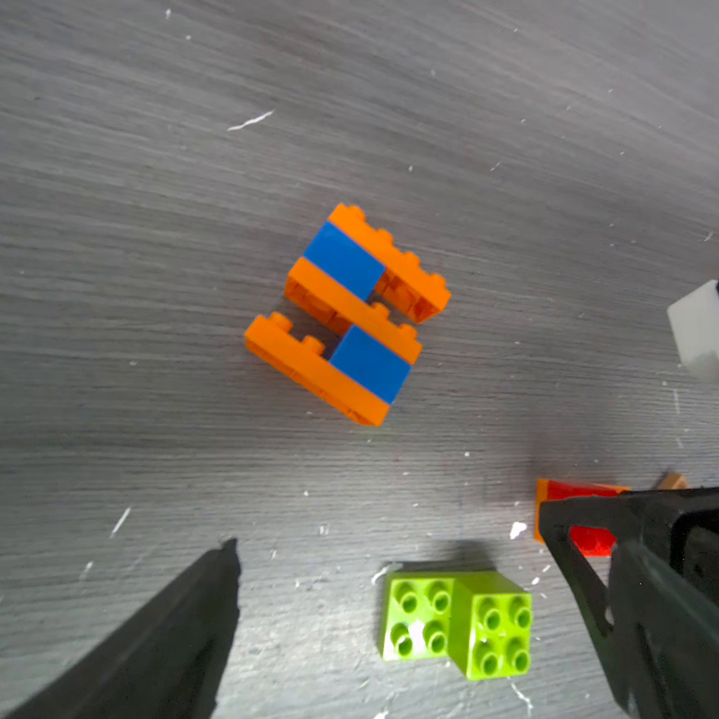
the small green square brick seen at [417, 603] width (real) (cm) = 3.3
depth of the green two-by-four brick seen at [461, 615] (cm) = 18.3
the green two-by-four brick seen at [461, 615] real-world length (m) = 0.066
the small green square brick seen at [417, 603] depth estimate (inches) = 7.2
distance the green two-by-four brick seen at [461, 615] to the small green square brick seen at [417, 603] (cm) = 2.1
